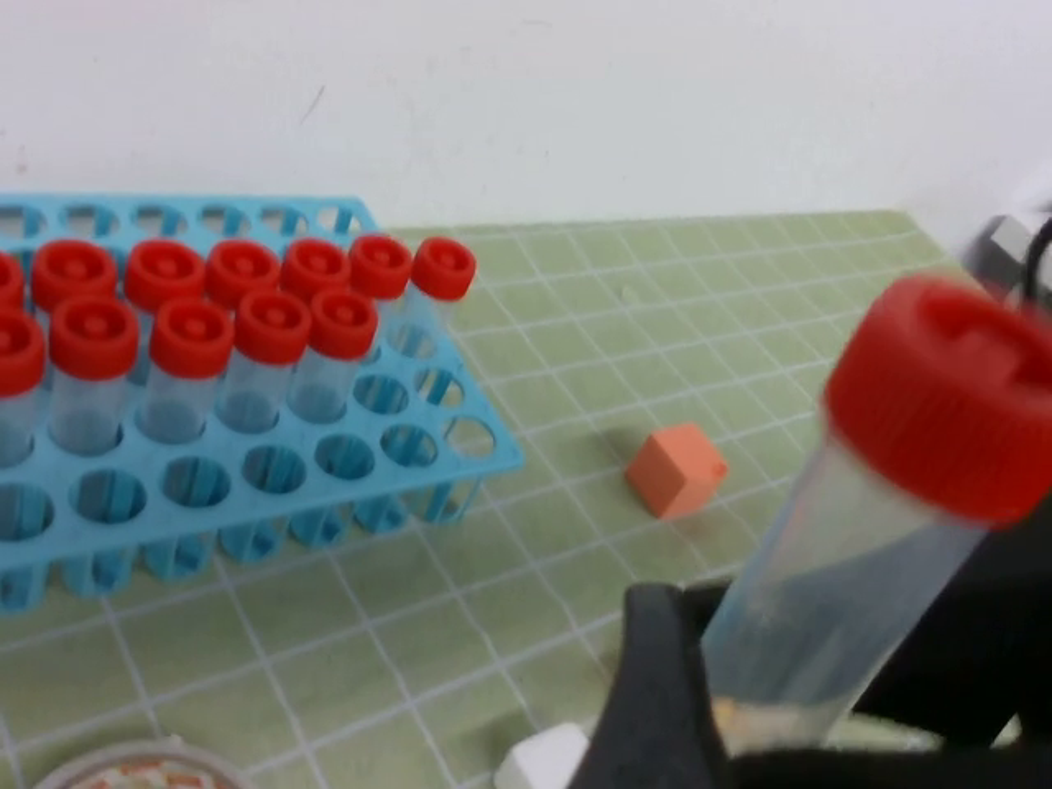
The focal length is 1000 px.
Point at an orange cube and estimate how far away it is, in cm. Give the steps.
Pixel: (674, 470)
Edges: (640, 499), (711, 442)
Span in the image = √((711 − 640)² + (499 − 442)²) = 91 px
Actual span ≈ 4.8 cm
Depth = focal length × actual span / span in the image = 1000 × 4.8 / 91 = 52.7 cm
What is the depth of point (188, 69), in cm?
45.9
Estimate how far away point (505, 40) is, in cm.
53.7
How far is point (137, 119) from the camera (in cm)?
46.5
